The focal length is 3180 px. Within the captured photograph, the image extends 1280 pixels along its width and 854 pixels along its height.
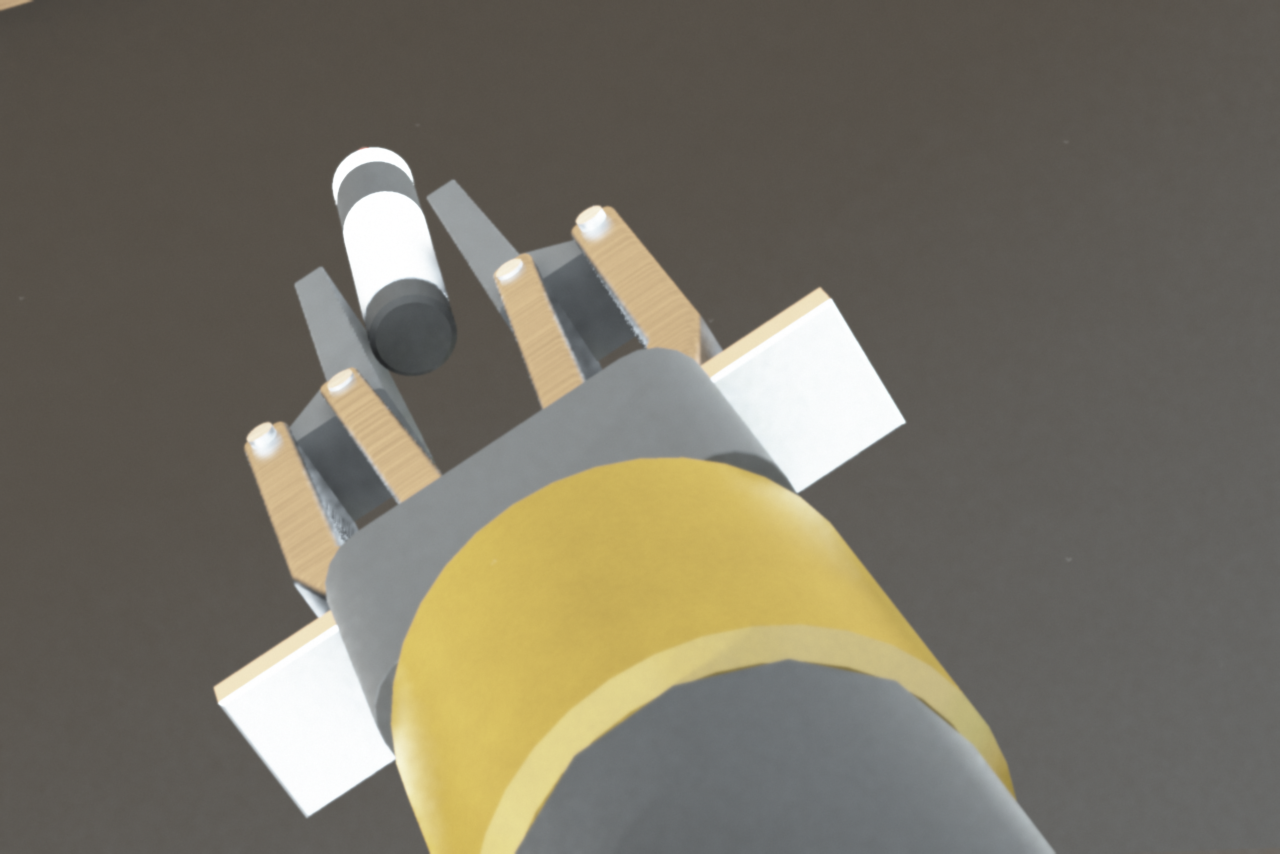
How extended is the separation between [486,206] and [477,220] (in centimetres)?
185.9

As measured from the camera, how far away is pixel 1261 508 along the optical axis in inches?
81.24

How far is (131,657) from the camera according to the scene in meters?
1.983

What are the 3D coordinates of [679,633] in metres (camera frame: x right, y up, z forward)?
(0.004, -0.022, 0.345)

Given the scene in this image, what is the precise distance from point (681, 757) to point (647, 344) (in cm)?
13.3

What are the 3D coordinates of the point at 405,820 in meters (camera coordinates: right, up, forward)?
(-0.137, -0.230, 1.859)

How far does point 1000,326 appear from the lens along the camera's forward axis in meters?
2.235

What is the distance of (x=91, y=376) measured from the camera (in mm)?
2223

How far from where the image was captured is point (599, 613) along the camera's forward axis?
13.98 inches

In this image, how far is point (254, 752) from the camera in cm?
191.0

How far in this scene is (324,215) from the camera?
237.8cm

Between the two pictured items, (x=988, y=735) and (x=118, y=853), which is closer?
(x=988, y=735)

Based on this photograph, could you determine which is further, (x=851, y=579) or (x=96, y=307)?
(x=96, y=307)

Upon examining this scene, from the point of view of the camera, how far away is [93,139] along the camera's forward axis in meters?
2.475

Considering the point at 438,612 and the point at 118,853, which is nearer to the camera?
the point at 438,612

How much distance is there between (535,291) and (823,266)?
71.87 inches

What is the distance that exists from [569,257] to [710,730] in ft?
0.578
